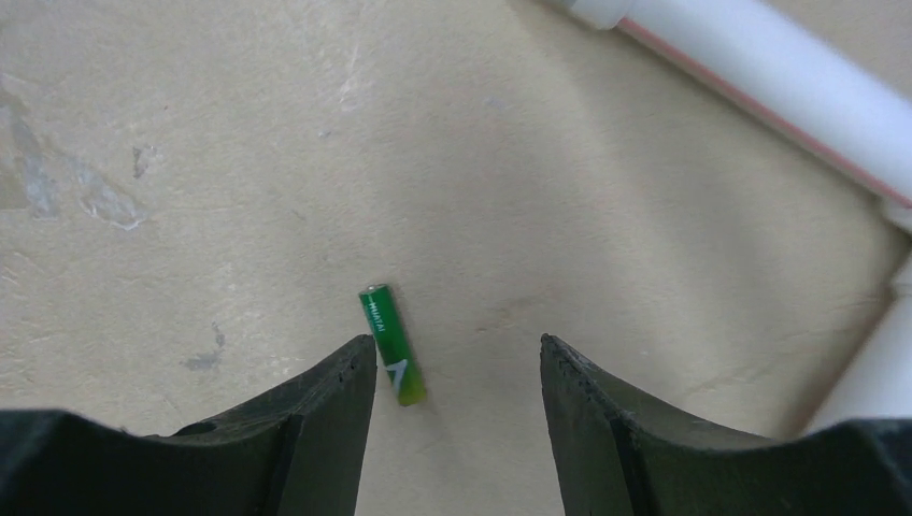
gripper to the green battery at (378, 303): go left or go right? left
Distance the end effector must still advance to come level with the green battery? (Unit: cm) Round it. around 2 centimetres
